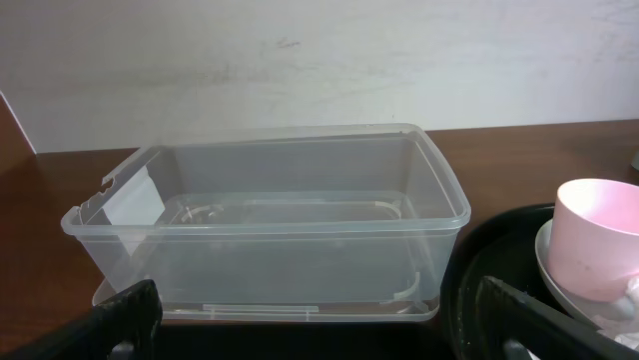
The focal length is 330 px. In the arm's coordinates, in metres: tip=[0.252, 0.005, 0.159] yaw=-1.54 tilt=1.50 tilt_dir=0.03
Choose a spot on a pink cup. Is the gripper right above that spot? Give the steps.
Pink cup: pixel (593, 253)
Spot straight below the gripper: below the picture
Offset right in the picture ≈ 0.209 m
Offset up in the picture ≈ 0.122 m
Picture right, in the arm's axes = (cos(yaw), sin(yaw)) = (cos(-1.54), sin(-1.54)) = (0.031, -1.000)
Picture up, in the arm's axes = (-sin(yaw), cos(yaw)) = (1.000, 0.031)
Move = offset right * picture right + offset up * picture up = 0.209 * (0.031, -1.000) + 0.122 * (1.000, 0.031) = (0.128, -0.205) m
New position = tip + move = (0.252, 0.005) + (0.128, -0.205) = (0.380, -0.200) m
Distance to move = sqrt(0.128^2 + (-0.205)^2) = 0.242 m
Lined up (within 0.02 m)? 0.242 >= 0.02, so no
